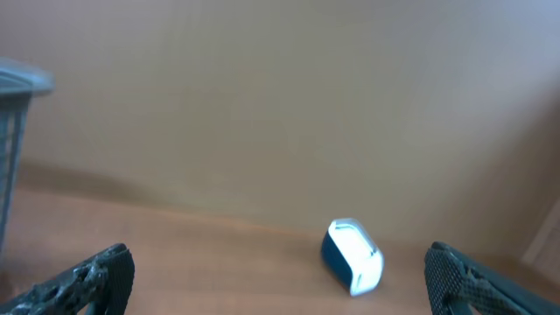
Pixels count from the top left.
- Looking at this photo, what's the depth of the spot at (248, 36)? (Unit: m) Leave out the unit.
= 0.564
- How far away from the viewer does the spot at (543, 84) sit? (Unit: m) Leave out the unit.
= 0.709
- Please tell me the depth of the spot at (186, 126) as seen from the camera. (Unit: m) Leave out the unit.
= 0.606
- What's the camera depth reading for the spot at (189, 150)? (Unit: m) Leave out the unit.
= 0.624
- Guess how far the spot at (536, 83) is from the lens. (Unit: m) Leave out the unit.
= 0.706
